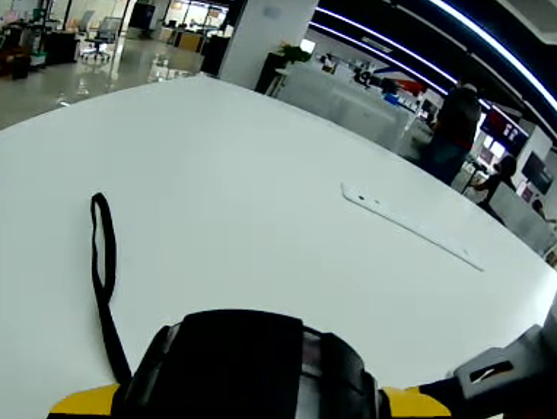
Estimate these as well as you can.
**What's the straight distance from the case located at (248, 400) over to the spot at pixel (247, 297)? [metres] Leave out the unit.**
0.146

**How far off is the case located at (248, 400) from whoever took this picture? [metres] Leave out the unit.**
0.061

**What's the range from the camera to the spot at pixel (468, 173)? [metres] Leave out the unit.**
3.221

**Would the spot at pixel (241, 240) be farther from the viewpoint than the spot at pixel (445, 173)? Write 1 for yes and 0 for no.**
0

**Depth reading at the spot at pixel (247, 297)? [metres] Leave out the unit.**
0.205

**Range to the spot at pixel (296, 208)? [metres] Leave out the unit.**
0.348

